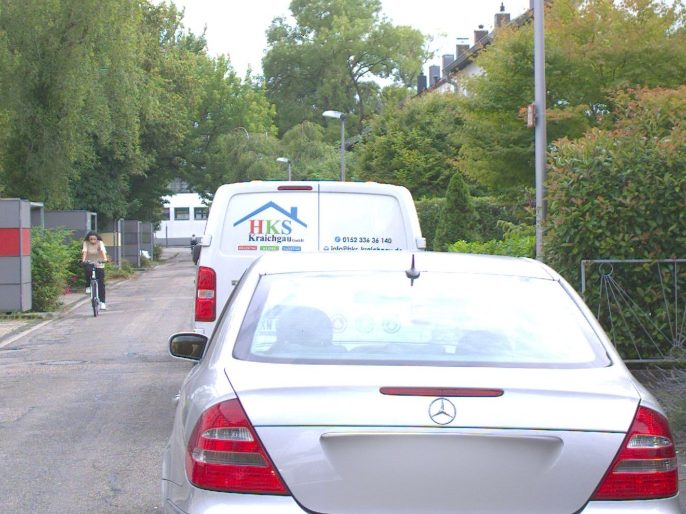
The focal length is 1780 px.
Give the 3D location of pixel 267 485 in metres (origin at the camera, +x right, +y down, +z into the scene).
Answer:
(-0.23, 0.70, 5.46)

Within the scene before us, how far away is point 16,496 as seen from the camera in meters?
10.5

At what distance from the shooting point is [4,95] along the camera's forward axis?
52.0m

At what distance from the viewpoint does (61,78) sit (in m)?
49.0

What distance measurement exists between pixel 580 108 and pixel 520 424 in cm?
1465

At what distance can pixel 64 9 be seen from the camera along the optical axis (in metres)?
47.2

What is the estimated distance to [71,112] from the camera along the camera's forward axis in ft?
168

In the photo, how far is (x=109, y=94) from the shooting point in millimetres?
49743

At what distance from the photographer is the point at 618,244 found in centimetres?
1512

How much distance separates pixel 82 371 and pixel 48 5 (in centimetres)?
2856

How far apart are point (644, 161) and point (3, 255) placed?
2159 centimetres

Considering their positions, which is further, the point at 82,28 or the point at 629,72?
the point at 82,28

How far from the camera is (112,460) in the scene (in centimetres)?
1195

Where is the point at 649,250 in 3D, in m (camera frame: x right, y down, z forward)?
(2.64, -0.05, 15.47)

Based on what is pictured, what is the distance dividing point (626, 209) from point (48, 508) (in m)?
6.83

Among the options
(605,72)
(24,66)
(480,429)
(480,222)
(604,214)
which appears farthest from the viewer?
(24,66)

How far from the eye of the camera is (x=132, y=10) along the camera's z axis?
159ft

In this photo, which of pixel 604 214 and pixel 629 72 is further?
pixel 629 72

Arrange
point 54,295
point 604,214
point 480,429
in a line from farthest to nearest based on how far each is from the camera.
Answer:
point 54,295 → point 604,214 → point 480,429

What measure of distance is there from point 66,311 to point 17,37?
1416 cm

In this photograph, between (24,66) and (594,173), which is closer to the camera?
(594,173)

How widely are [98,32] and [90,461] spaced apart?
38038 millimetres

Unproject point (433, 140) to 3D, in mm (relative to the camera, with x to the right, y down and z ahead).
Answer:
(1796, -2292, 35251)
